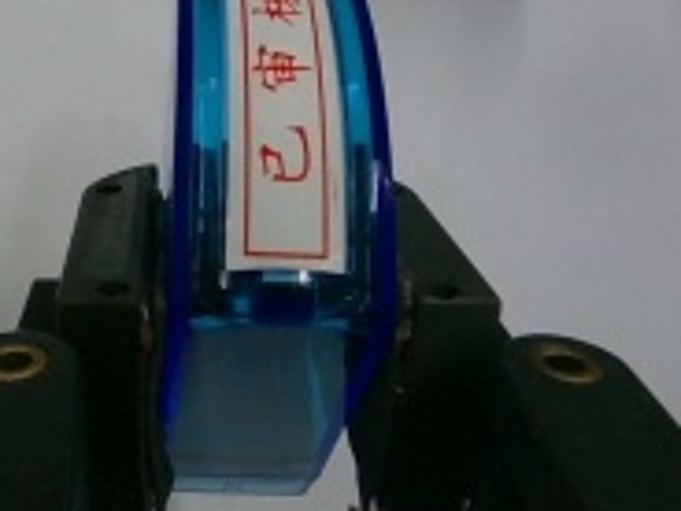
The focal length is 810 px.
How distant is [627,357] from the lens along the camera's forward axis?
0.625ft

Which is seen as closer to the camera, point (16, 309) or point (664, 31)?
point (16, 309)

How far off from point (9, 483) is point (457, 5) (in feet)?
0.666

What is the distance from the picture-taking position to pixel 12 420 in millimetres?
62

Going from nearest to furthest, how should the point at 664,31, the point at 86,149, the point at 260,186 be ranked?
the point at 260,186, the point at 86,149, the point at 664,31

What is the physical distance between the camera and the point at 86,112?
0.185 metres

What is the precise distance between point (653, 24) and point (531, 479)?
20.8 cm

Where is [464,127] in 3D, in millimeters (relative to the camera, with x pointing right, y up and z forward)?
(30, 32, 210)

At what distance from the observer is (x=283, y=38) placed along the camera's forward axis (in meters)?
0.080

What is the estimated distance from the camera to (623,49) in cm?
23.7

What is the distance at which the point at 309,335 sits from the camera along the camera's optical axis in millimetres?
76

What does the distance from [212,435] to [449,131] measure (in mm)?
137

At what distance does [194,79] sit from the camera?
0.253 ft

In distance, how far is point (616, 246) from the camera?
204 mm

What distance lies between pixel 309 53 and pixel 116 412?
0.040 metres

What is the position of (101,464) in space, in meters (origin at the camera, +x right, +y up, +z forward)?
(-0.024, -0.022, 0.081)

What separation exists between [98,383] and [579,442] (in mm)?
42

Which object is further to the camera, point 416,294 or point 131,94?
point 131,94

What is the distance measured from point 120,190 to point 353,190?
3.7 centimetres

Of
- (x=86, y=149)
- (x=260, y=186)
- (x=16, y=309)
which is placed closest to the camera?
(x=260, y=186)

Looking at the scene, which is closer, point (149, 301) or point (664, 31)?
point (149, 301)

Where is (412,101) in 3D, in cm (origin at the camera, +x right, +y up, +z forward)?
(1.7, 3.9, 21.1)

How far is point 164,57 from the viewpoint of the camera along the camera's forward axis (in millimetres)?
198
